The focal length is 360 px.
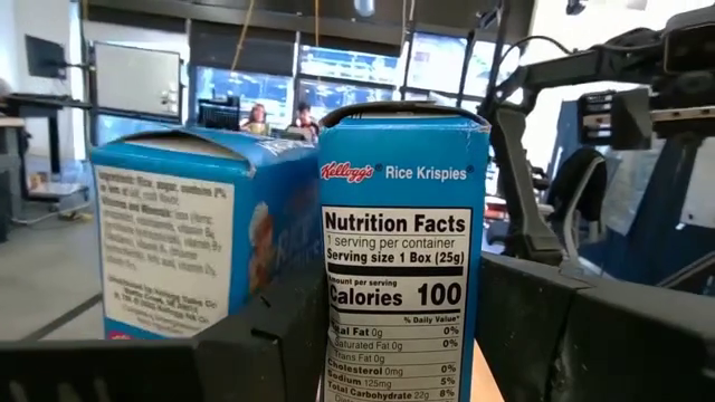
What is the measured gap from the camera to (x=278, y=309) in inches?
2.68

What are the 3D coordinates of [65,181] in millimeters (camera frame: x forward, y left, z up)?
(3406, 2817, 221)

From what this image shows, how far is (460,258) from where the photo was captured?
86 millimetres

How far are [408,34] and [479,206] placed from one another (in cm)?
453.4

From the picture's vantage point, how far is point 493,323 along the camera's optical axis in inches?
3.27

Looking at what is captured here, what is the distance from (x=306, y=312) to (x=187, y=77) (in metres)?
4.934

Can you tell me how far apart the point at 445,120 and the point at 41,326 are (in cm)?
233.6

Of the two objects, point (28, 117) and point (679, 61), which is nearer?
point (679, 61)

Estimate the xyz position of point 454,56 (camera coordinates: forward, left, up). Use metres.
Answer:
(4.152, -1.073, 1.709)

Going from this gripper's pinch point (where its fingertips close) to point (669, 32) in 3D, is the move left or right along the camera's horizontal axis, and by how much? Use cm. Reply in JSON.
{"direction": "right", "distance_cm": 27.8}

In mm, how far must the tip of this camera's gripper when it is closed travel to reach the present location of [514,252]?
545

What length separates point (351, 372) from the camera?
0.089 metres

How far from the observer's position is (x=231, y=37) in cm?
420.7

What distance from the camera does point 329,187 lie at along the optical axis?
8.3 cm

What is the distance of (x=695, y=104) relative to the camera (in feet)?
1.105

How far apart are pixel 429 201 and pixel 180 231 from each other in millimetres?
58

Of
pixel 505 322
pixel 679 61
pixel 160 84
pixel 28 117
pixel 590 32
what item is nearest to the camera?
pixel 505 322

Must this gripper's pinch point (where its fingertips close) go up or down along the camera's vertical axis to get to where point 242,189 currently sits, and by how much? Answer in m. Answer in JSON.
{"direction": "up", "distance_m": 0.022}

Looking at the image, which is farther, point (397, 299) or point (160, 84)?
point (160, 84)

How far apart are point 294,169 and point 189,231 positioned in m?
0.030

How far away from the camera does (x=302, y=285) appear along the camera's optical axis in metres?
0.080

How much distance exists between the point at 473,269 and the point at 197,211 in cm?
6.6

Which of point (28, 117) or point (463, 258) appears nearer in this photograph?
point (463, 258)

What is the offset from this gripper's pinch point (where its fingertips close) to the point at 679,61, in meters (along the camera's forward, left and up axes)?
(0.225, -0.287, 0.152)

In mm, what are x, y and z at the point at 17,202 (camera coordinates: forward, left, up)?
(2748, 2640, 15)

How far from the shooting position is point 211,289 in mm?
86

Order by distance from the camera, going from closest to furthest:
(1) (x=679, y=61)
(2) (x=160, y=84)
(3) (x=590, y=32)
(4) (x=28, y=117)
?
(1) (x=679, y=61) < (4) (x=28, y=117) < (3) (x=590, y=32) < (2) (x=160, y=84)
